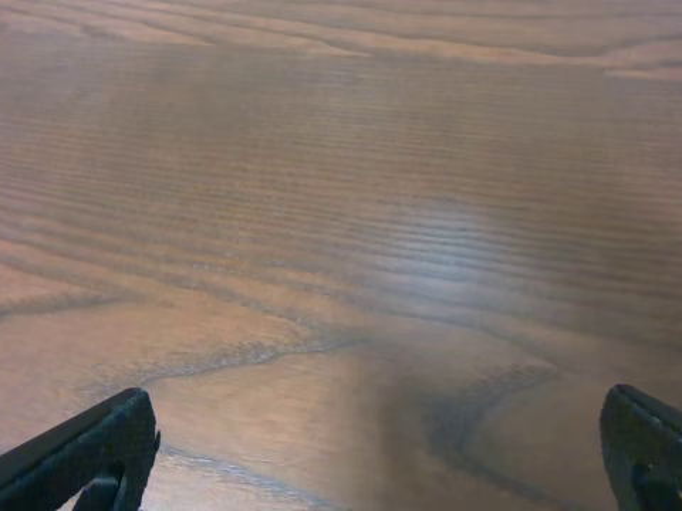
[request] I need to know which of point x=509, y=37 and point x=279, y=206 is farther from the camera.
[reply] point x=509, y=37
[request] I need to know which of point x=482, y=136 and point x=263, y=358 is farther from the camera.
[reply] point x=482, y=136
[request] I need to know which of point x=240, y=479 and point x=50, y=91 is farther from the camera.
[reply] point x=50, y=91
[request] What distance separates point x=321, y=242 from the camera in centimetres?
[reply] 22.1
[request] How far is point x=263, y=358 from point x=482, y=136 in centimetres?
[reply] 15.8
